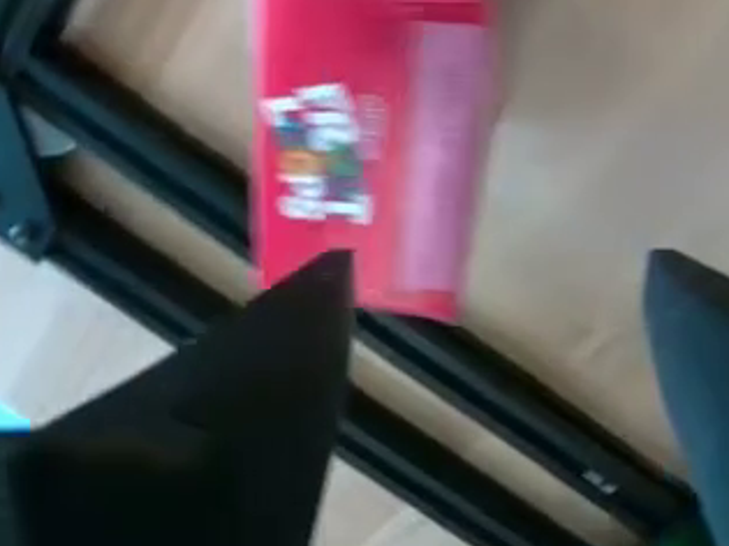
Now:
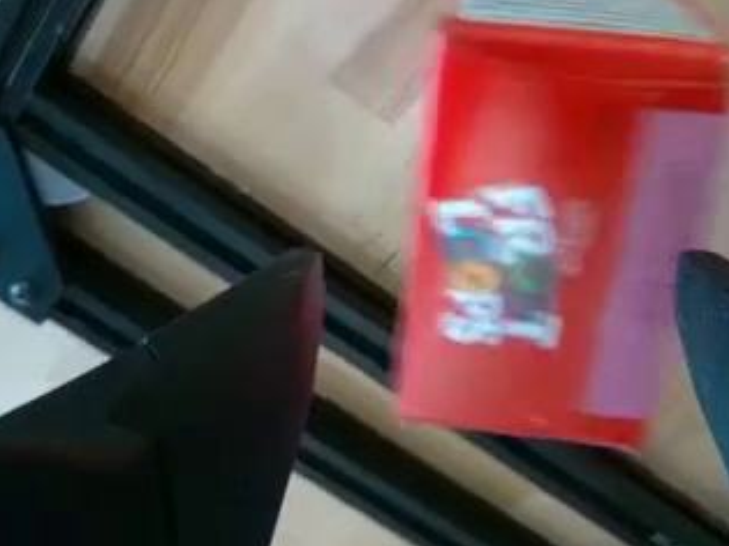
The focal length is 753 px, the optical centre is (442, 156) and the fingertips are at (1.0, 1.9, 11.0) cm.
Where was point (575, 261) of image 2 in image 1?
[377, 148]
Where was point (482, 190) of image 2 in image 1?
[299, 90]
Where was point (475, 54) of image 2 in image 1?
out of view
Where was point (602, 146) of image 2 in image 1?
[388, 53]
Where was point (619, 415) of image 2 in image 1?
[434, 286]
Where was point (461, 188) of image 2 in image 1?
[284, 89]
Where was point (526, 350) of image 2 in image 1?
[347, 226]
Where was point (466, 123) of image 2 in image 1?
[280, 35]
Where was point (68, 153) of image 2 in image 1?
[59, 109]
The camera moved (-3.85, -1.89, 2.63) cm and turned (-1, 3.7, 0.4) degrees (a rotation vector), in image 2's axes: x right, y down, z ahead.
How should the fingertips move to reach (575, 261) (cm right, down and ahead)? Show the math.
In image 1: (377, 148)
Lens distortion: small
Corrected for the turn = (377, 148) rotated by (1, -3.7, -0.4) degrees = (328, 135)
Disparity in x = 328 - 575 = -247 px
Pixels from centre = 328 - 442 = -114 px
Depth = (focal length * move right - pixels from centre * move ahead) / disparity = (753 * (-3.85) - (-114) * 2.63) / (-247) = (-2899.05 - (-299.82)) / (-247) = -2599.23 / (-247) = 10.5 cm
Right of the camera = (x - centre x) * depth / focal length = (575 - 442) * 10.5 / 753 = 1.9 cm
Down from the camera = (y - centre y) * depth / focal length = (261 - 156) * 10.5 / 753 = 1.5 cm
Offset = (right, down, depth) - fingertips = (1.9, 1.5, 10.5) - (1.0, 1.9, 11.0) = (0.9, -0.4, -0.5) cm
Would the fingertips close on that exact spot? yes
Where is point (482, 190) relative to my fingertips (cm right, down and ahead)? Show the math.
In image 1: (299, 90)
Lens distortion: small
Corrected for the turn = (299, 90) rotated by (1, -3.7, -0.4) degrees = (247, 77)
Disparity in x = 247 - 482 = -235 px
Pixels from centre = 247 - 442 = -195 px
Depth = (focal length * move right - pixels from centre * move ahead) / disparity = (753 * (-3.85) - (-195) * 2.63) / (-235) = (-2899.05 - (-512.85)) / (-235) = -2386.2 / (-235) = 10.2 cm
Right of the camera = (x - centre x) * depth / focal length = (482 - 442) * 10.2 / 753 = 0.5 cm
Down from the camera = (y - centre y) * depth / focal length = (190 - 156) * 10.2 / 753 = 0.5 cm
Offset = (right, down, depth) - fingertips = (0.5, 0.5, 10.2) - (1.0, 1.9, 11.0) = (-0.5, -1.4, -0.8) cm
Would the fingertips close on that exact spot? maybe
